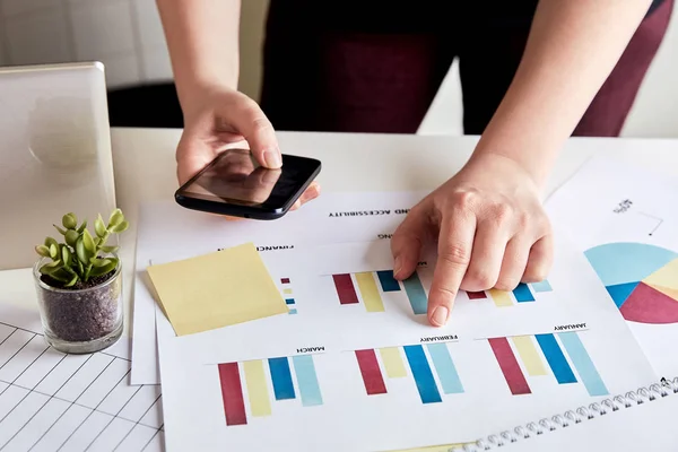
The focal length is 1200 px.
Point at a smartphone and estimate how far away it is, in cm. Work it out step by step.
Location: (248, 185)
Edge pixels: (174, 194), (316, 175)
Size in pixels = √((316 - 174)² + (194 - 175)²) = 143 px
Actual size ≈ 9.6 cm
Depth = focal length × actual size / size in pixels = 1200 × 9.6 / 143 = 80.6 cm
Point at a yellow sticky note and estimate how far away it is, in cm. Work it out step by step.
Location: (216, 289)
Edge pixels: (157, 293), (277, 287)
Size in pixels = √((277 - 157)² + (293 - 287)²) = 120 px
Actual size ≈ 7.6 cm
Depth = focal length × actual size / size in pixels = 1200 × 7.6 / 120 = 76.0 cm
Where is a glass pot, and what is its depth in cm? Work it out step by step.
Location: (80, 312)
Edge pixels: (38, 306), (122, 318)
Size in pixels = √((122 - 38)² + (318 - 306)²) = 85 px
Actual size ≈ 5.0 cm
Depth = focal length × actual size / size in pixels = 1200 × 5.0 / 85 = 70.6 cm
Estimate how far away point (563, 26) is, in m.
0.864
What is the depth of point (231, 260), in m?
0.790
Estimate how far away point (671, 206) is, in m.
0.873
